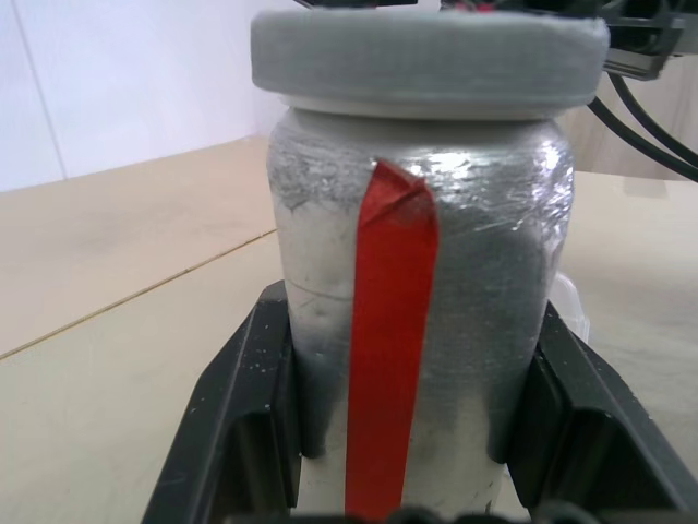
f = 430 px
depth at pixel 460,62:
5.3 cm
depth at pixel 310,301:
6.3 cm
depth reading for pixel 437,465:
6.9 cm
